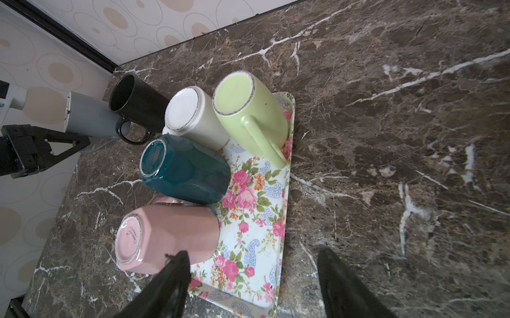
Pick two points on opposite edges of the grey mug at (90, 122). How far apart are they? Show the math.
Physical size ≈ 7.2 cm
Edges: (88, 136), (95, 98)
Size in the image = sqrt((95 - 88)^2 + (136 - 98)^2) = 39 px
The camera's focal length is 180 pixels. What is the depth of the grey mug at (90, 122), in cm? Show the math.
Distance = focal length * physical size / size in the image = 180 * 7.2 / 39 = 33.2 cm
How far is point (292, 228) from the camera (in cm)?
23.8
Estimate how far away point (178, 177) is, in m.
0.218
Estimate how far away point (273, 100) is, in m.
0.223
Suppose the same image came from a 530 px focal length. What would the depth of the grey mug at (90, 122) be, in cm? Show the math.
Distance = focal length * physical size / size in the image = 530 * 7.2 / 39 = 97.8 cm
